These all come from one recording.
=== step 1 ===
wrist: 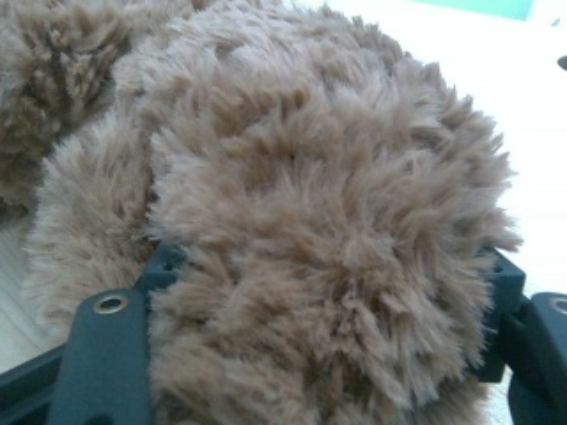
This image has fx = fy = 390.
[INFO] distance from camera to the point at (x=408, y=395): 2.6in
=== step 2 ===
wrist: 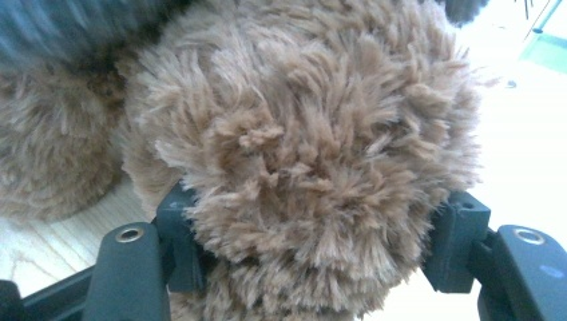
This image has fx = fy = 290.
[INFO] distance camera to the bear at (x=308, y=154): 2.6in
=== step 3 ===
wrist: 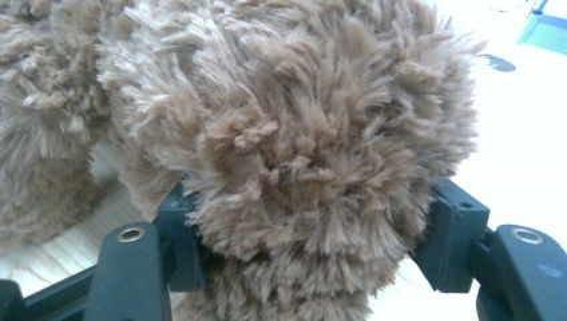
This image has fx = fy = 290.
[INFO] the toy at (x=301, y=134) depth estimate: 2.6in
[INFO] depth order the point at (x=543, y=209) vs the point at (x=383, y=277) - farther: the point at (x=543, y=209)
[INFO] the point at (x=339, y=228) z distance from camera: 2.7in
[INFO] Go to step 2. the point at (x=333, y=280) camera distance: 2.7in
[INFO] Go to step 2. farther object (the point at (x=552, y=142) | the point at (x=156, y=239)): the point at (x=552, y=142)
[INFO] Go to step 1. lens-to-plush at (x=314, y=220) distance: 2.9in
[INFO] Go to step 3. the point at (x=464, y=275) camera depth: 2.9in
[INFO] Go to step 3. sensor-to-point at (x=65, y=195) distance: 4.9in
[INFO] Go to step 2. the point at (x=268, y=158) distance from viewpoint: 2.7in
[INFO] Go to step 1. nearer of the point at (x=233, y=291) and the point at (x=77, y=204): the point at (x=233, y=291)
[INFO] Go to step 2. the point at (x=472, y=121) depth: 2.8in
